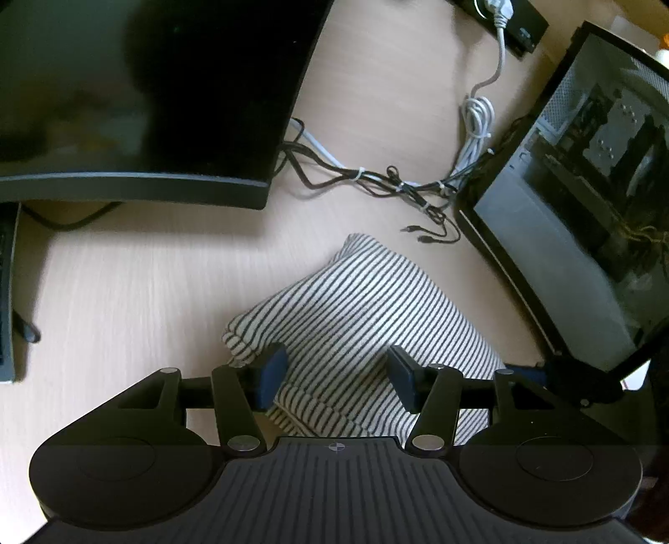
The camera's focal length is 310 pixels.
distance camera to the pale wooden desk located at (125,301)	175 millimeters
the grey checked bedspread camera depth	no grey checked bedspread in view
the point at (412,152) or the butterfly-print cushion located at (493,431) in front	no butterfly-print cushion visible
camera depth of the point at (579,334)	300 millimeters
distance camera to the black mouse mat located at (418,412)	not found
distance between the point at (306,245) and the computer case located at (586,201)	349 millimeters
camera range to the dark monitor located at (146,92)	98 millimeters
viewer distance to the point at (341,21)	255 millimeters
